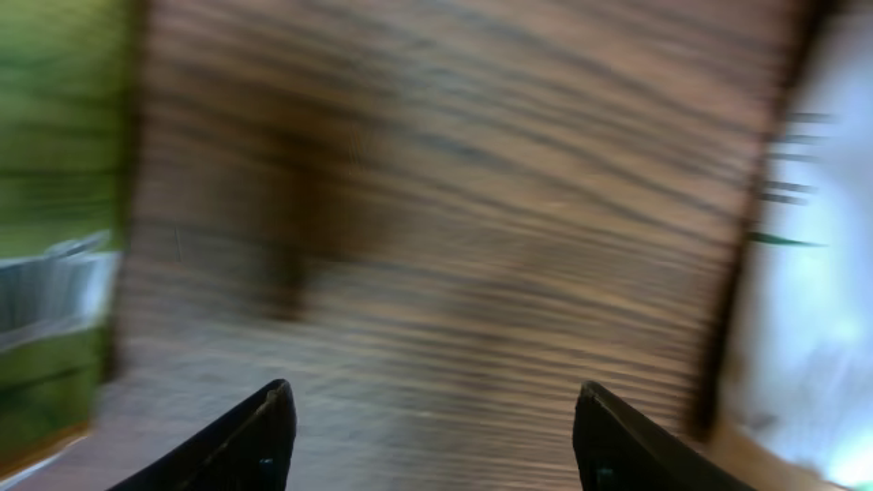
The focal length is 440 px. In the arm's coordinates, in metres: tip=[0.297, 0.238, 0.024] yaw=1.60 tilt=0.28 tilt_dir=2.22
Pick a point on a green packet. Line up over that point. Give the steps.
Green packet: pixel (64, 36)
Spot straight below the gripper: (407, 338)
Error right in the picture ≈ -0.060 m
Error up in the picture ≈ 0.072 m
Picture right, in the arm's axes = (cos(yaw), sin(yaw)) = (cos(1.60), sin(1.60)) = (-0.029, 1.000)
Picture up, in the arm's axes = (-sin(yaw), cos(yaw)) = (-1.000, -0.029)
Move = error right × picture right + error up × picture up = -0.060 × (-0.029, 1.000) + 0.072 × (-1.000, -0.029) = (-0.070, -0.062) m
New position = tip + move = (0.297, 0.238) + (-0.070, -0.062) = (0.227, 0.176) m
Length of the move = √((-0.070)² + (-0.062)²) = 0.094 m
Lined up to begin with (within 0.02 m)? 0.094 ≥ 0.02, so no
